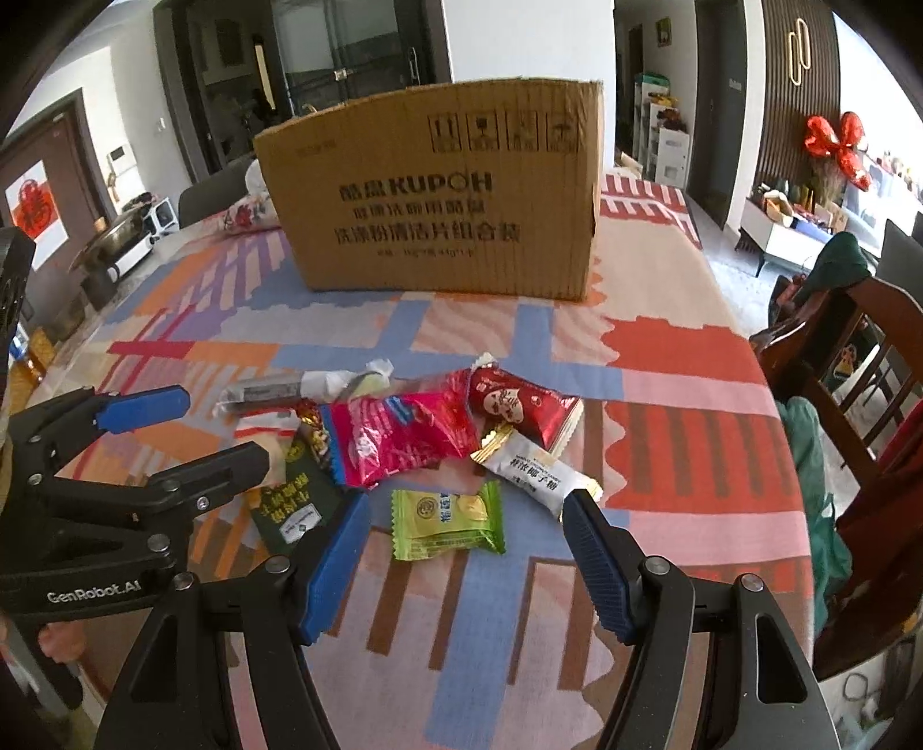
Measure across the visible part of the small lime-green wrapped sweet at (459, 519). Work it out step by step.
Real size ≈ 4.6 cm
Edges: (390, 525), (503, 516)
Size in pixels = √((503 − 390)² + (525 − 516)²) = 113 px
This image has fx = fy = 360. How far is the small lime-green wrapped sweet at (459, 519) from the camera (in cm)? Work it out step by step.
Distance = focal length × real size ÷ size in pixels = 360 × 4.6 ÷ 113 = 14.7 cm
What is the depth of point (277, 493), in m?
0.149
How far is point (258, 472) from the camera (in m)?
0.123
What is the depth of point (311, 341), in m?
0.239
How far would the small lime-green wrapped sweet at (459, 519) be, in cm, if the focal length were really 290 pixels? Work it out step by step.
Distance = focal length × real size ÷ size in pixels = 290 × 4.6 ÷ 113 = 11.8 cm
